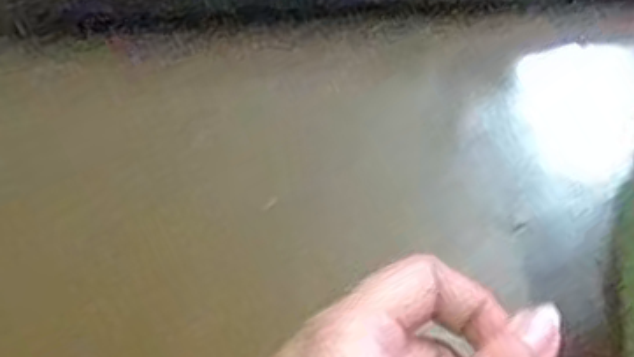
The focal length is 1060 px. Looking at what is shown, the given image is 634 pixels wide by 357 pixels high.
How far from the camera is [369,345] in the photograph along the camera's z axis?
0.27m

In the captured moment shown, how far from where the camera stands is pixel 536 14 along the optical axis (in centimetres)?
52.0

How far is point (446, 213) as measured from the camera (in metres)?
0.56

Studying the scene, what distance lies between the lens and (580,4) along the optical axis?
1.705 ft
